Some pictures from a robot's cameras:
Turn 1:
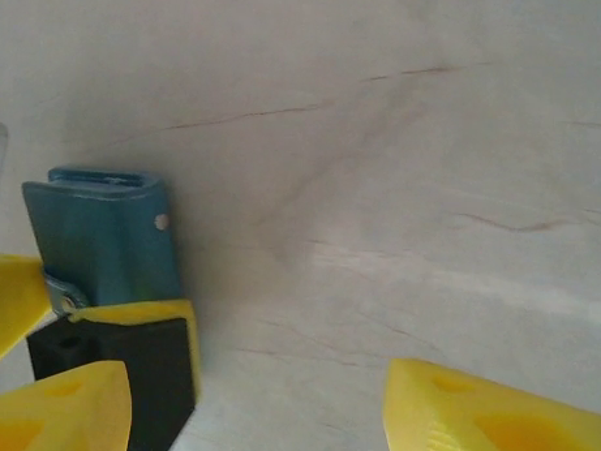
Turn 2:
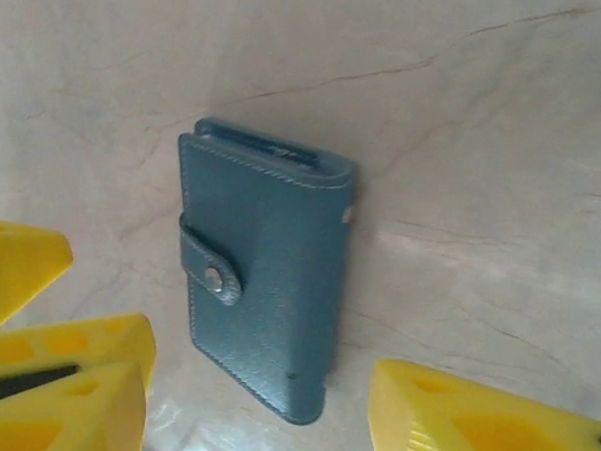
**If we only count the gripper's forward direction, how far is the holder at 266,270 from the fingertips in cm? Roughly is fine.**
About 8 cm, forward only.

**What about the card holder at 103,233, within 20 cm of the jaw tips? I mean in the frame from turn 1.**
yep

